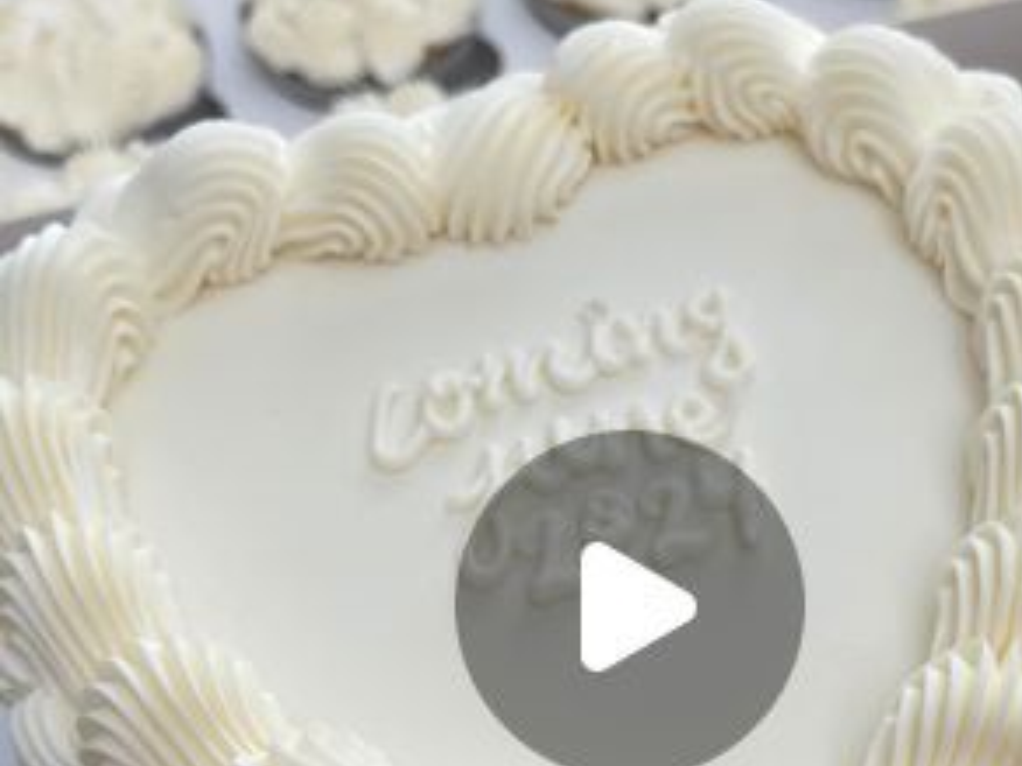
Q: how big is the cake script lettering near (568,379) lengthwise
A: 6.8 cm.
